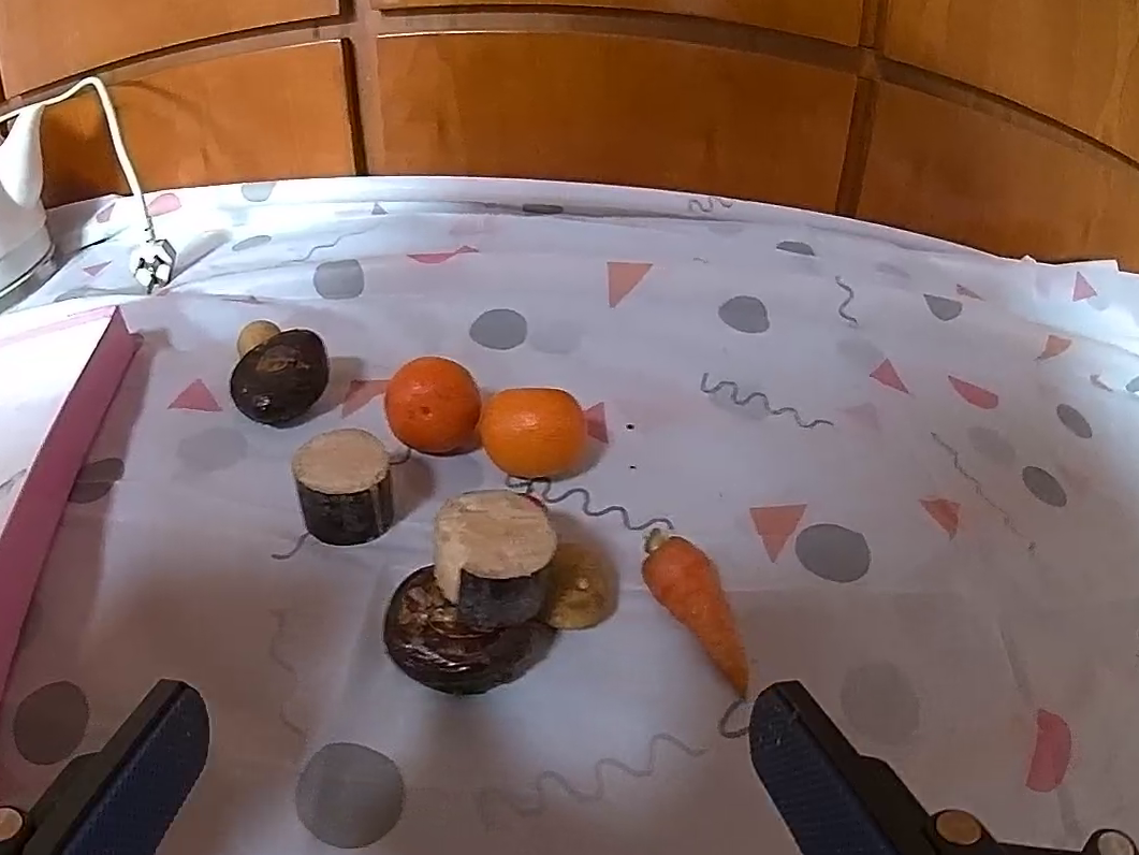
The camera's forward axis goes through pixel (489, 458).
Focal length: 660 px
Q: Hey, could you tell me where the small carrot sits relative to the gripper camera? Give me x, y, z in cm, with the axes defined as x right, y down, z forward.
A: (6.6, 2.8, 20.6)
Q: so where's the cut dark cylinder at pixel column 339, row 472 relative to the camera? x, y, z please, in cm, axes x right, y down, z forward.
A: (-4.8, -0.5, 22.9)
